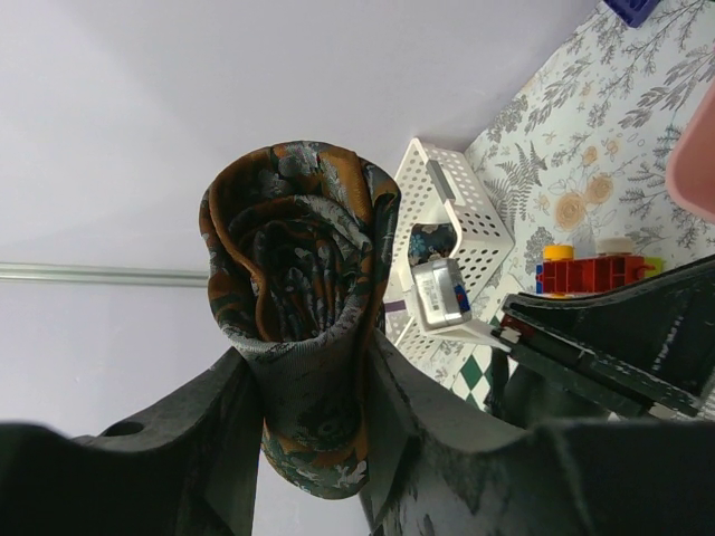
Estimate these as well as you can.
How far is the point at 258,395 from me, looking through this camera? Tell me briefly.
The depth is 10.5 cm.
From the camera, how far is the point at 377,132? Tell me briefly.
Roughly 66.9 cm.
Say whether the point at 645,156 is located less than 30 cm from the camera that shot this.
No
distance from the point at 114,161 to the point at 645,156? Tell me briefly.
Best guess: 65.0 cm.
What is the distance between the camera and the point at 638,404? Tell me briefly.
25.6 cm, roughly.
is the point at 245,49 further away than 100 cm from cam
No
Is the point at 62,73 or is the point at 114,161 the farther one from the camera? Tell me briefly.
The more distant is the point at 114,161.
